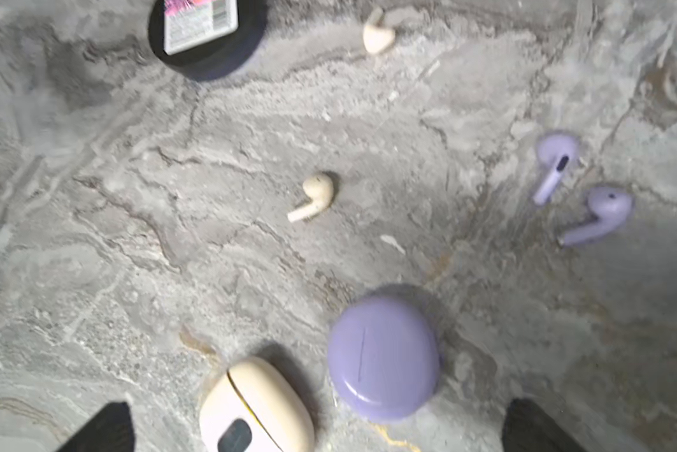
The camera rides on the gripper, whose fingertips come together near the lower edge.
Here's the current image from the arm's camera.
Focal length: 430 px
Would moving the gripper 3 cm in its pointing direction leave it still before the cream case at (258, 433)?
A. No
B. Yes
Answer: B.
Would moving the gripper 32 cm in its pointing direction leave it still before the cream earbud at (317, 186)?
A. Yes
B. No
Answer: B.
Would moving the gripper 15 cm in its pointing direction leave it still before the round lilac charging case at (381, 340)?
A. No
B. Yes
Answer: A.
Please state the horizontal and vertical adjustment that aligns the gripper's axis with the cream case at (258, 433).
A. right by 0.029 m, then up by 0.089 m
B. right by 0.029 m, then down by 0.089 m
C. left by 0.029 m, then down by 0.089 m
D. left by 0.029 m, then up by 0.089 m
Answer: C.
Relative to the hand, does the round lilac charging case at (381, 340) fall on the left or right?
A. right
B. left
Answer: A.
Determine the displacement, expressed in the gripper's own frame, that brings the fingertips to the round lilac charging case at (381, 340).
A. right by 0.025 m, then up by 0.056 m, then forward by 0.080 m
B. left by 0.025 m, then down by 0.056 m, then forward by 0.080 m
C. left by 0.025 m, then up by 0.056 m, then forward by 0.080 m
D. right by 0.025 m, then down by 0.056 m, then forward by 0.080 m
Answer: D.
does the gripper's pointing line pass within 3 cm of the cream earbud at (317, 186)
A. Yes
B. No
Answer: A.
